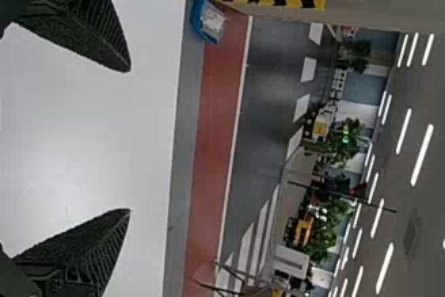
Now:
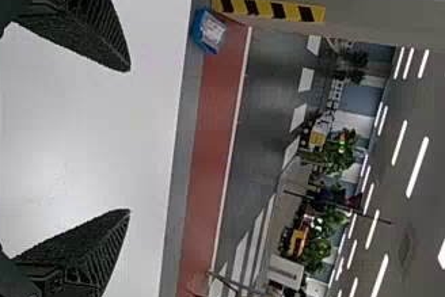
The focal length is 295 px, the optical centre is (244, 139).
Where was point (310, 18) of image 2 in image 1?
[310, 4]
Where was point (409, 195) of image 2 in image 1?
[413, 184]
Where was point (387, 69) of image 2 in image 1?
[390, 58]
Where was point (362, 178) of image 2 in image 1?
[367, 167]
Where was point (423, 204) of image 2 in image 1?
[428, 192]
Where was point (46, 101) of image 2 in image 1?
[42, 77]
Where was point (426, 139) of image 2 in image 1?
[431, 126]
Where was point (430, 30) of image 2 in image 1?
[434, 13]
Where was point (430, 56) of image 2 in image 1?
[435, 41]
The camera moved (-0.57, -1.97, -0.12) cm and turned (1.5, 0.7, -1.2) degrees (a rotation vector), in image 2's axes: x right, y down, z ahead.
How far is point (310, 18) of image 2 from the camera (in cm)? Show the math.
Match in image 1: (310, 4)
Lens distortion: small
With the camera's turn undone = (310, 4) rotated by (-1.5, -0.7, 1.2) degrees = (308, 15)
Shift in y = 15 - 18 = -3 px, too small to triangulate
Depth ~ 190.3 cm
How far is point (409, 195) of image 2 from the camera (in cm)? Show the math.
Match in image 1: (413, 184)
Lens distortion: small
With the camera's turn undone = (413, 184) rotated by (-1.5, -0.7, 1.2) degrees = (408, 195)
Shift in x = 408 - 409 = -1 px, too small to triangulate
Depth ~ 578.9 cm
